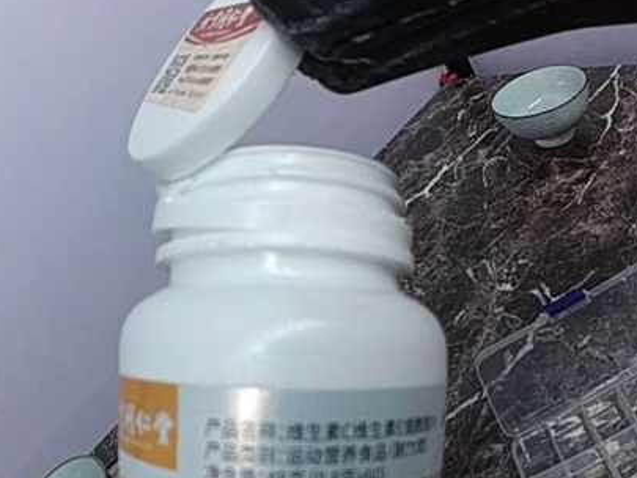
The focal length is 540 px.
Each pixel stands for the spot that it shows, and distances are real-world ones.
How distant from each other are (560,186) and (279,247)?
0.494 meters

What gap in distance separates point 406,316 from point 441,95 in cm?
80.1

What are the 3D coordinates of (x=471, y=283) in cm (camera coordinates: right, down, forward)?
(13.3, 3.7, 45.6)

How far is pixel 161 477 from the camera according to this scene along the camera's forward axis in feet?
0.186

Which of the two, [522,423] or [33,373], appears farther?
[33,373]

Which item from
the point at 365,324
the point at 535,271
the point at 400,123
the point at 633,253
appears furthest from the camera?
the point at 400,123

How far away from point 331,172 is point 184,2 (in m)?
0.643

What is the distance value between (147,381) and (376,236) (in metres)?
0.034

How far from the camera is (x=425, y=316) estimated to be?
0.226 ft

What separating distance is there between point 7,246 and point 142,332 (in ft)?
1.829

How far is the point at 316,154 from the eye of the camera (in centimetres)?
6.7

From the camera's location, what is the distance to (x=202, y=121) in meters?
0.065

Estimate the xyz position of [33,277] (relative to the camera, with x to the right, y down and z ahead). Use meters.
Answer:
(-0.316, 0.038, 0.541)

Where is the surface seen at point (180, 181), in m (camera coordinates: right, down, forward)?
(-0.018, -0.008, 0.070)

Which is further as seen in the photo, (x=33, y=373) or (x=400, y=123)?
(x=400, y=123)

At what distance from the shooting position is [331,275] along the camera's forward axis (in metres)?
0.064

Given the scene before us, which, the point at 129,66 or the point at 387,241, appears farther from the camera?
the point at 129,66

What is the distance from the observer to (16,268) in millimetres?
529

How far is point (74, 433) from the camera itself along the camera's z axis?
22.78 inches

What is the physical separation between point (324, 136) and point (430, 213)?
0.783 feet

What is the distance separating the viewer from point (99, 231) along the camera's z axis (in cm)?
58.4

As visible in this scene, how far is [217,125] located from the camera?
66 millimetres

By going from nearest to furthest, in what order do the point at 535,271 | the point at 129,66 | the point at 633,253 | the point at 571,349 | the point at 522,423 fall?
the point at 522,423
the point at 571,349
the point at 633,253
the point at 535,271
the point at 129,66
